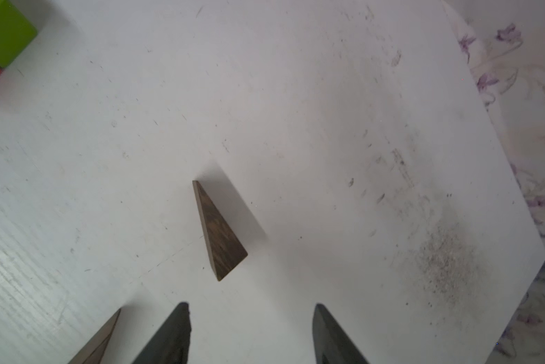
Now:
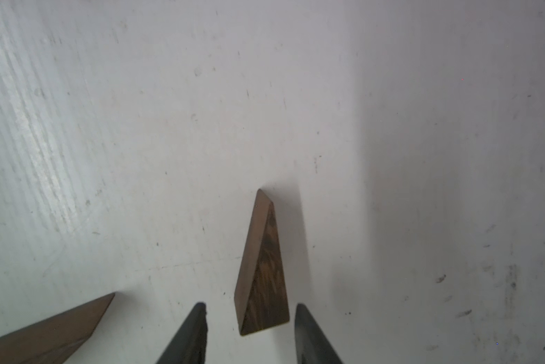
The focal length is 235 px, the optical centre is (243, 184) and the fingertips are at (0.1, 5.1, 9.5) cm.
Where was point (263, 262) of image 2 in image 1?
[209, 222]
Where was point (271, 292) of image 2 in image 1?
[225, 240]
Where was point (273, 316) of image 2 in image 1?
[234, 256]
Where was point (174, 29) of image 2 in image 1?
[85, 104]
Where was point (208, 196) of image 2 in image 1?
[159, 203]
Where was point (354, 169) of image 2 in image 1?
[253, 137]
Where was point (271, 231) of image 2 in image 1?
[205, 199]
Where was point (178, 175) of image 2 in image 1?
[131, 199]
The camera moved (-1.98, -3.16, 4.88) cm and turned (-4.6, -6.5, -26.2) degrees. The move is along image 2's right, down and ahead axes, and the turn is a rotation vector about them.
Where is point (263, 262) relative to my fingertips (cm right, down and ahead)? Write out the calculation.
Match in image 1: (209, 222)
Lens distortion: small
Without the rotation = (209, 222) rotated by (4.6, 6.5, 26.2) degrees = (226, 191)
Shift in y = 191 - 262 = -71 px
Pixels from centre = 191 - 184 = 7 px
Depth = (focal length * move down - pixels from centre * move ahead) / shift = (235 * (-3.16) - 7 * 4.88) / (-71) = (-742.6 - 34.16) / (-71) = -776.76 / (-71) = 10.9 cm
Right of the camera ~ 0.9 cm
Down from the camera ~ 3.4 cm
From the fingertips = (right, down, depth) - fingertips = (0.9, 3.4, 10.9) - (0.1, 5.1, 9.5) = (0.8, -1.7, 1.4) cm
Is that point where the fingertips would close? no
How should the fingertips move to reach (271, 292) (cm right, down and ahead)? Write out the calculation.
Match in image 1: (225, 240)
Lens distortion: small
Without the rotation = (225, 240) rotated by (4.6, 6.5, 26.2) degrees = (233, 213)
Shift in y = 213 - 292 = -79 px
Pixels from centre = 213 - 184 = 29 px
Depth = (focal length * move down - pixels from centre * move ahead) / shift = (235 * (-3.16) - 29 * 4.88) / (-79) = (-742.6 - 141.52) / (-79) = -884.12 / (-79) = 11.2 cm
Right of the camera ~ 1.4 cm
Down from the camera ~ 4.8 cm
From the fingertips = (right, down, depth) - fingertips = (1.4, 4.8, 11.2) - (0.1, 5.1, 9.5) = (1.3, -0.3, 1.7) cm
Is that point where the fingertips would close? no
